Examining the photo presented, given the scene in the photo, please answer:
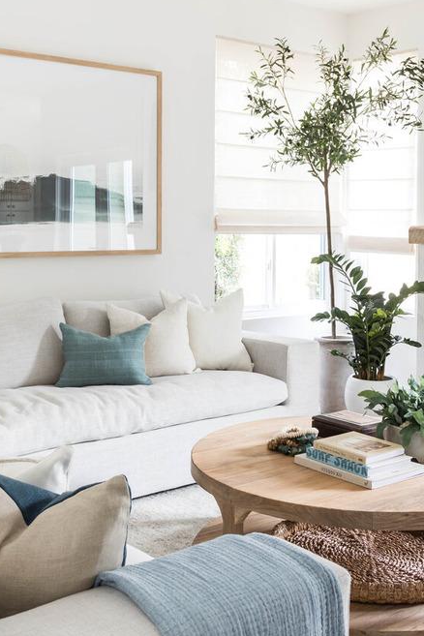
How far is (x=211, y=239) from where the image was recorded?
209 inches

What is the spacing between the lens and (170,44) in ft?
16.5

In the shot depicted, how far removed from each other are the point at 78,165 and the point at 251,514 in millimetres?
2192

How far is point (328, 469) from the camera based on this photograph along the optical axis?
2.69 m

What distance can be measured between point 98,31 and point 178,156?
0.83 metres

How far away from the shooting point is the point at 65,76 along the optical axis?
457 cm

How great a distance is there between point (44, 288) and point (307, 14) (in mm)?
2678

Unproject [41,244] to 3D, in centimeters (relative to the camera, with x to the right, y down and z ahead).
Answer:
(-89, -39, 453)

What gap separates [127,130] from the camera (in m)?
4.83

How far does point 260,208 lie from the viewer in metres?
5.66

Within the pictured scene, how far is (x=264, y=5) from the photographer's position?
548cm

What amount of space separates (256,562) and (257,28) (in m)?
4.65

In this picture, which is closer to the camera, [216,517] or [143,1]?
[216,517]

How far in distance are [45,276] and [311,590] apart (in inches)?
137

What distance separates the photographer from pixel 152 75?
16.1ft

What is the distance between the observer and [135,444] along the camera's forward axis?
3651mm

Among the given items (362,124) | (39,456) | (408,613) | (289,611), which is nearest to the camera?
(289,611)

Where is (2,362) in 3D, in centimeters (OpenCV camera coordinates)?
(-94, 20, 387)

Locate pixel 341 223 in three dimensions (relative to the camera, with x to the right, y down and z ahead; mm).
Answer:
(925, -678, 6143)

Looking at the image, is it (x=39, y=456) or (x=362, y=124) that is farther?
(x=362, y=124)

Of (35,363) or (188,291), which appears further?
(188,291)

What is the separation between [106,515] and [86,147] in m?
3.60

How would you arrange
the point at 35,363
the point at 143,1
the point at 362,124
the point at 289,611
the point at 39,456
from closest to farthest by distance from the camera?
the point at 289,611 < the point at 39,456 < the point at 35,363 < the point at 143,1 < the point at 362,124
